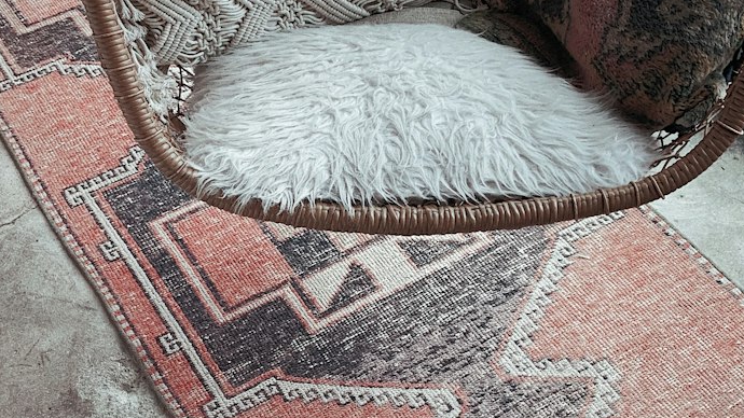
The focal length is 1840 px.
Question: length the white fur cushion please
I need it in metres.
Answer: 0.50 m

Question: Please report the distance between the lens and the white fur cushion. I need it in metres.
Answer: 1.96 m

